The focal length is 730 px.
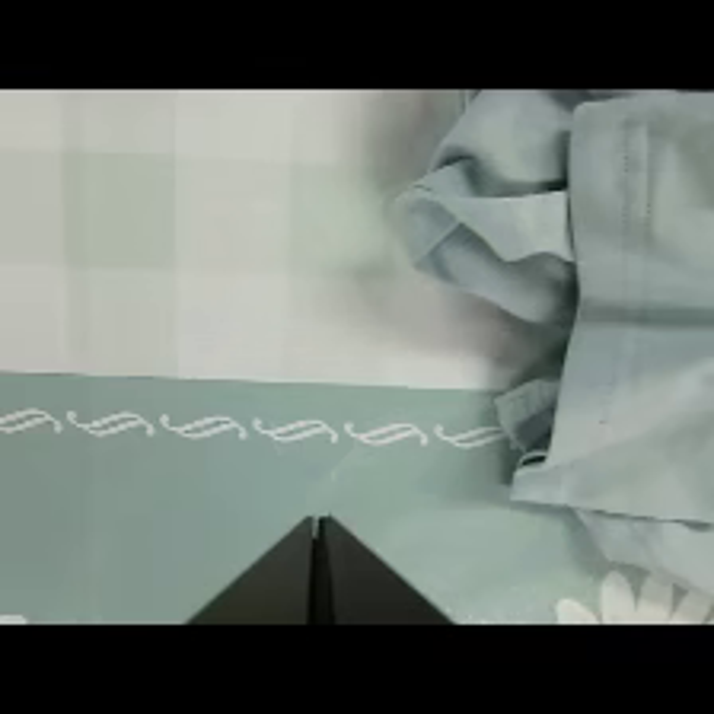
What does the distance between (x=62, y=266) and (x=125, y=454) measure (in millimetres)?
73

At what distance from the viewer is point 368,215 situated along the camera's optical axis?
0.252 metres

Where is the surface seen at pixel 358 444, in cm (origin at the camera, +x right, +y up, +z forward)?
(1.9, -1.8, 27.9)

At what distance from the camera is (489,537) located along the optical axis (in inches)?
11.53

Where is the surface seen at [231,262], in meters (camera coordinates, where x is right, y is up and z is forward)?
(-0.028, 0.047, 0.256)

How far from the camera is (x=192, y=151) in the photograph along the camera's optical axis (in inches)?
9.59

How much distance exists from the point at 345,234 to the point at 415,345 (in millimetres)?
48

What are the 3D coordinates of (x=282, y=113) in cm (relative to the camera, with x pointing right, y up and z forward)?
(-0.9, 9.3, 24.1)

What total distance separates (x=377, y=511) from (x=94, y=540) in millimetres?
111

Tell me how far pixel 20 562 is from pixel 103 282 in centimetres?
11.7

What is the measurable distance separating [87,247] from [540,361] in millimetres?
169

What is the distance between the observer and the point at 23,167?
0.244 meters

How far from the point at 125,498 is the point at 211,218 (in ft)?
0.364

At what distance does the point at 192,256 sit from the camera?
255mm

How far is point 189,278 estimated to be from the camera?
25.7cm

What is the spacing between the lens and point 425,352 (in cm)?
26.9

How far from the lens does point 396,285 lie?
261mm

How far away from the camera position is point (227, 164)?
0.245 meters
